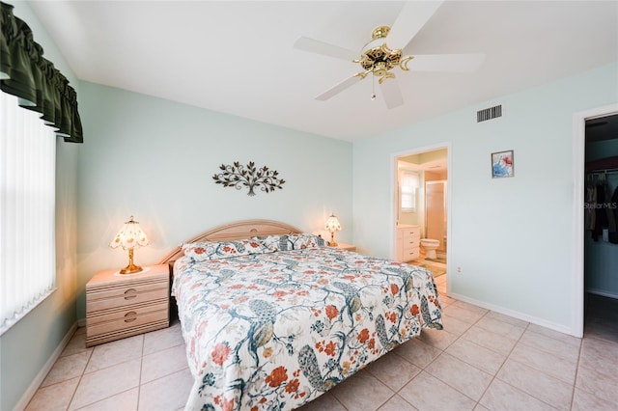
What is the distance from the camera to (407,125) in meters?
3.67

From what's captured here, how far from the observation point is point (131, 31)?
1.71 metres

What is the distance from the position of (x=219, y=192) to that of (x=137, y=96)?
1390 millimetres

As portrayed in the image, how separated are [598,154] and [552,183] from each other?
6.75ft

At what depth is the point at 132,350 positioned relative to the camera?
2020mm

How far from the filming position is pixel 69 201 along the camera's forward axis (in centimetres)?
218

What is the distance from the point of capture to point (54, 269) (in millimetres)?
1877

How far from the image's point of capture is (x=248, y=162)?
133 inches

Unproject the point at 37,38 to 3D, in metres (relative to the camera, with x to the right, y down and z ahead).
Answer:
(-1.86, -1.15, 1.59)

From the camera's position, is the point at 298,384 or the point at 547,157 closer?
the point at 298,384

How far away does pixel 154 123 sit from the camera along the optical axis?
274 centimetres

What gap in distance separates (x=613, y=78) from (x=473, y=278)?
234cm

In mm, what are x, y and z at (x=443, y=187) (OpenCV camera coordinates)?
(3391, -450, 5848)

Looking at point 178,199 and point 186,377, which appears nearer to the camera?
point 186,377

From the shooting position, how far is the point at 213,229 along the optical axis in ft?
10.0

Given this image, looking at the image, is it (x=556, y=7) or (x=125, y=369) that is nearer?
(x=556, y=7)

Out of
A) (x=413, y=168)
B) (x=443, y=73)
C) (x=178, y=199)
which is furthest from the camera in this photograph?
(x=413, y=168)

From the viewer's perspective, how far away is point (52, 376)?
5.57ft

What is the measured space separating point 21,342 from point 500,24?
3759 mm

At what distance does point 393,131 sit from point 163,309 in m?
3.99

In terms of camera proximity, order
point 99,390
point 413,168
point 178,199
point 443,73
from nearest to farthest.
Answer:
point 99,390 → point 443,73 → point 178,199 → point 413,168

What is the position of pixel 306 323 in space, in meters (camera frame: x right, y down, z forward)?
(-0.01, 0.70, 1.37)

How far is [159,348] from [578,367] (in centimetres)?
344
